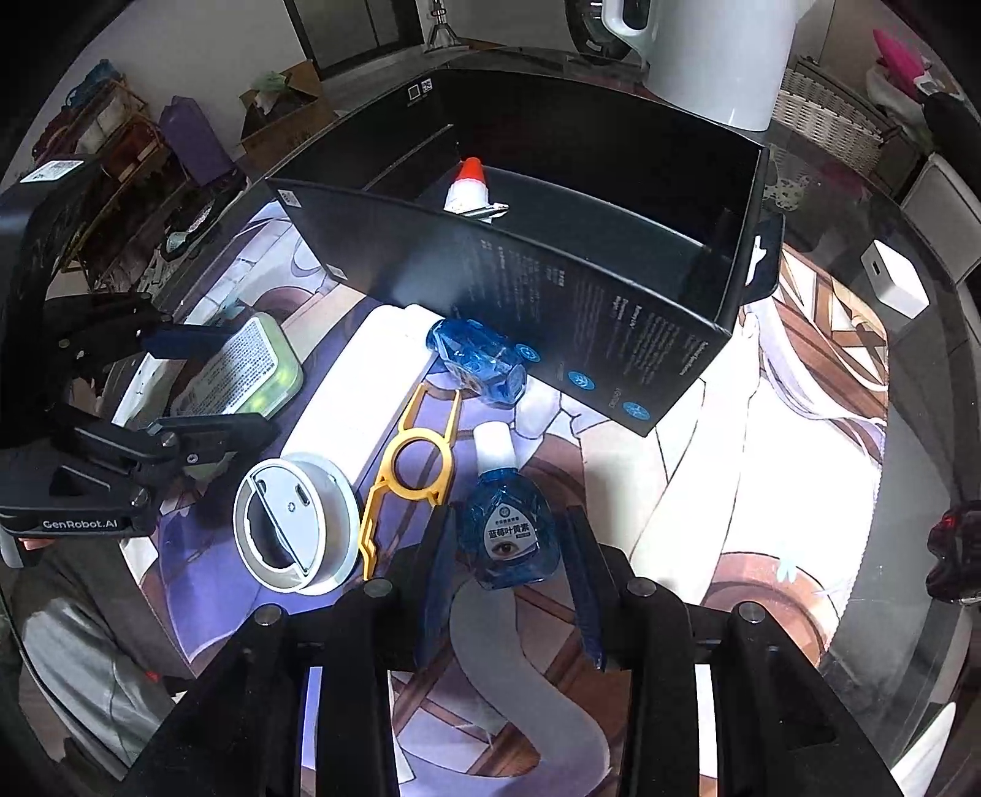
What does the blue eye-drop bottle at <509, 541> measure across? Approx. 0.026 metres
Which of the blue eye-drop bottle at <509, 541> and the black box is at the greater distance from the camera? The blue eye-drop bottle
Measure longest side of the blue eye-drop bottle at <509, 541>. Approx. 0.055 metres
